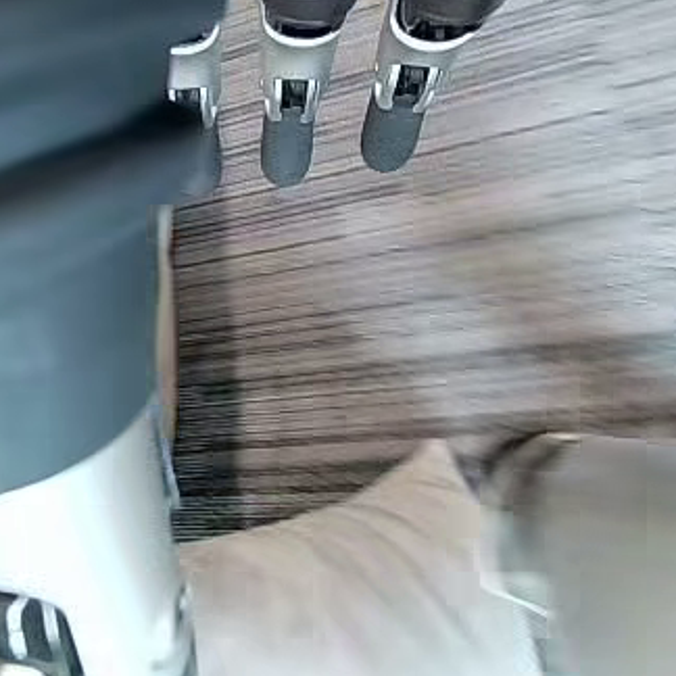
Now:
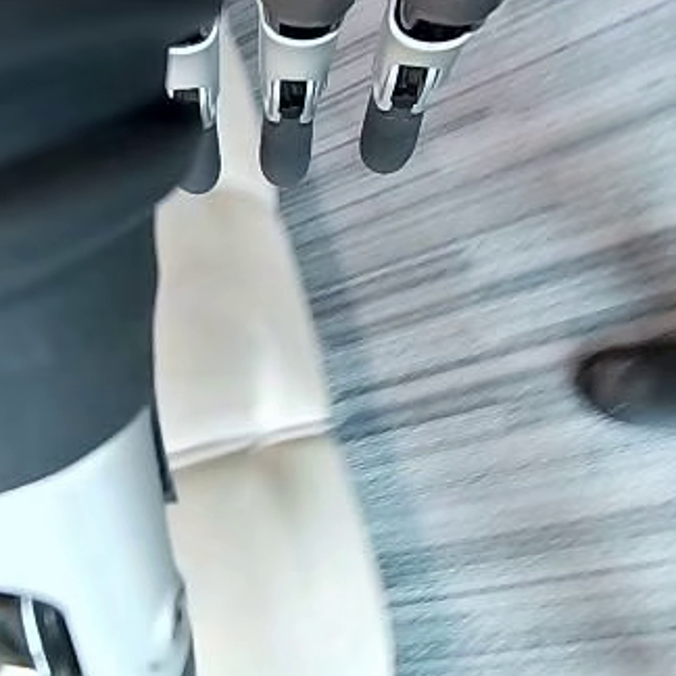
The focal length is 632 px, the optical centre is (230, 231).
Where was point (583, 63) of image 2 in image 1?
[494, 159]
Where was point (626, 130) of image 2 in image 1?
[522, 234]
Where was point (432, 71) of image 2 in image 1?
on the gripper
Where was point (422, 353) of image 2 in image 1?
[287, 419]
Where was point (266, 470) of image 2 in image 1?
hidden
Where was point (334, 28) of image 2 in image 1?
on the gripper
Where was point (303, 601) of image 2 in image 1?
hidden
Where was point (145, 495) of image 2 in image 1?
on the gripper
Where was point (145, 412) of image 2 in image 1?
on the gripper
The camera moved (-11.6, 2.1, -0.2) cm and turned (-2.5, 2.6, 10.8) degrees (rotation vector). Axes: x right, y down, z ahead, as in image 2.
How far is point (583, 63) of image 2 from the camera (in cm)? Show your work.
In image 1: (494, 159)
Lens distortion: small
Without the rotation = (494, 159) rotated by (2.5, -2.6, -10.8) degrees = (442, 87)
Shift in x = 442 − 583 = -141 px
Pixels from centre = 442 − 230 = 212 px
Depth = (focal length × move right − pixels from centre × move ahead) ÷ shift = (632 × (-11.6) − 212 × (-0.2)) ÷ (-141) = (-7331.2 − (-42.4)) ÷ (-141) = -7288.8 ÷ (-141) = 51.7 cm
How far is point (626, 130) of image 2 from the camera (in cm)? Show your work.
In image 1: (522, 234)
Lens distortion: small
Without the rotation = (522, 234) rotated by (2.5, -2.6, -10.8) degrees = (482, 156)
Shift in x = 482 − 626 = -144 px
Pixels from centre = 482 − 230 = 252 px
Depth = (focal length × move right − pixels from centre × move ahead) ÷ shift = (632 × (-11.6) − 252 × (-0.2)) ÷ (-144) = (-7331.2 − (-50.4)) ÷ (-144) = -7280.8 ÷ (-144) = 50.6 cm
